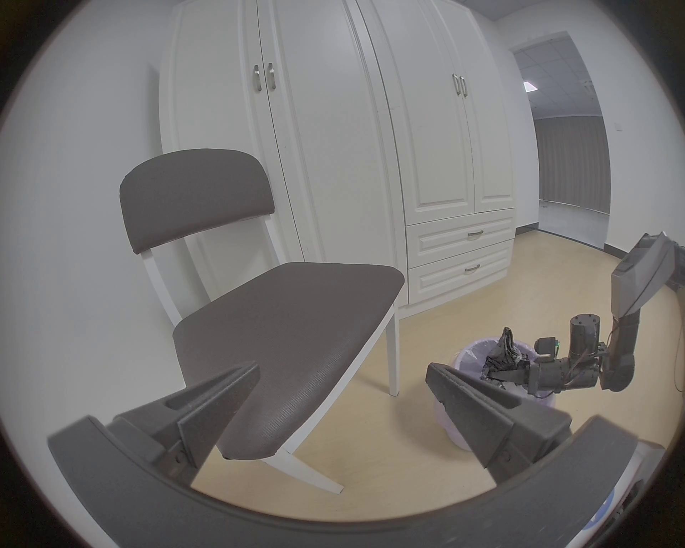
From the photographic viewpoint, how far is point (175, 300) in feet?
2.069

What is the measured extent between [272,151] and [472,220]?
873mm

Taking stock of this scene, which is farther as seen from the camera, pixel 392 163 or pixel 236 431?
pixel 392 163

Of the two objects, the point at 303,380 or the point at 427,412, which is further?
the point at 427,412

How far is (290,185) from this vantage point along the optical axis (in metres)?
0.545

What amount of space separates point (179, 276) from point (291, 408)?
90.6 cm

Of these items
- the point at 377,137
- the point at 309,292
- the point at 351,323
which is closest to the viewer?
the point at 351,323

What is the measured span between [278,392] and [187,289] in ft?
2.958

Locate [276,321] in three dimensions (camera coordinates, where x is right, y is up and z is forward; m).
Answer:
(-0.099, -0.070, 0.263)

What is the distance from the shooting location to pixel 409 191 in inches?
25.00

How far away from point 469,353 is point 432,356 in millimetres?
309

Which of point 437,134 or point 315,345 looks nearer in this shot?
point 315,345

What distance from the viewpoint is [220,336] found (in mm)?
247

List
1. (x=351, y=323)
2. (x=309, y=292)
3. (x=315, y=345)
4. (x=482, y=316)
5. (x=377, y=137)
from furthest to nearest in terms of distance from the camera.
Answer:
(x=482, y=316) > (x=377, y=137) > (x=309, y=292) > (x=351, y=323) > (x=315, y=345)

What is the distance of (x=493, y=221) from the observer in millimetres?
771

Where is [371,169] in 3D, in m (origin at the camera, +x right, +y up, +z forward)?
(0.099, 0.363, 0.578)

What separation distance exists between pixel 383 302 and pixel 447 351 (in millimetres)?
559

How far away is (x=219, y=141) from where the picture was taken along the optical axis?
43.6 cm

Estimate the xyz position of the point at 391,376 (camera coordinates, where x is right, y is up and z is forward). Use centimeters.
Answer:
(14.2, -29.3, 48.1)

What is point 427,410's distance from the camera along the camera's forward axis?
17.59 inches

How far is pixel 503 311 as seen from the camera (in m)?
0.715

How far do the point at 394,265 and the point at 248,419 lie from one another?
69.9 centimetres

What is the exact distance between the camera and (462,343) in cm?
64.2
